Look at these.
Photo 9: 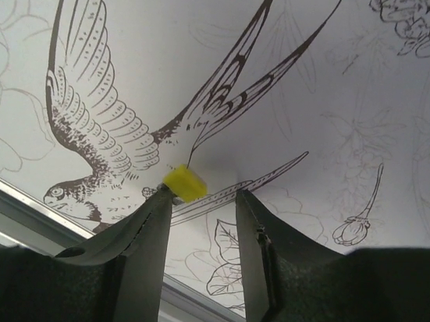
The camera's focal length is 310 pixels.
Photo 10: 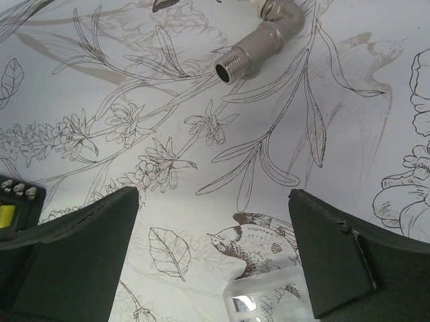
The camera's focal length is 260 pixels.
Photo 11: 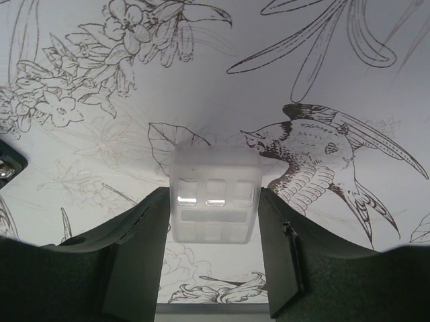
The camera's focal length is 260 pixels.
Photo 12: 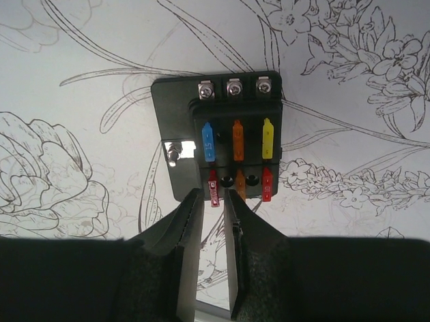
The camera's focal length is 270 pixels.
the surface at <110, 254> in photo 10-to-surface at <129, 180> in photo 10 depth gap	121 mm
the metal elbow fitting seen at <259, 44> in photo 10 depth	185 mm
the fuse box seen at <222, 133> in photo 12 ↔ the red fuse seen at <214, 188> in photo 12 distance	35 mm
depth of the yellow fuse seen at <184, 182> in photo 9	142 mm
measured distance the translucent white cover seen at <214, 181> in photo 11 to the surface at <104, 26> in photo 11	89 mm
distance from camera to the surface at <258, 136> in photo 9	135 mm
